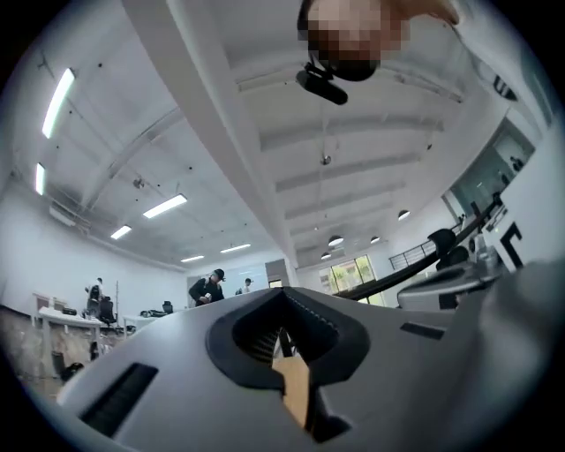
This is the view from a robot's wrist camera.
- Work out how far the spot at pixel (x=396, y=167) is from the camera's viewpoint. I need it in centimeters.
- Around 398.7 cm.
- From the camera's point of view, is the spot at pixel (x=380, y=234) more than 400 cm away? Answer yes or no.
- Yes.
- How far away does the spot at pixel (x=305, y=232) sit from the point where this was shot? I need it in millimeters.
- Around 6793 mm.
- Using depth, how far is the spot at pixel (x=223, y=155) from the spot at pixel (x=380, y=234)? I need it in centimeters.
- Around 934.3 cm.
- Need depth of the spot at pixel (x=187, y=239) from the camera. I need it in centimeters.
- Around 516.7 cm.
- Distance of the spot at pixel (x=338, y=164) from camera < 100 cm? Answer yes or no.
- No.
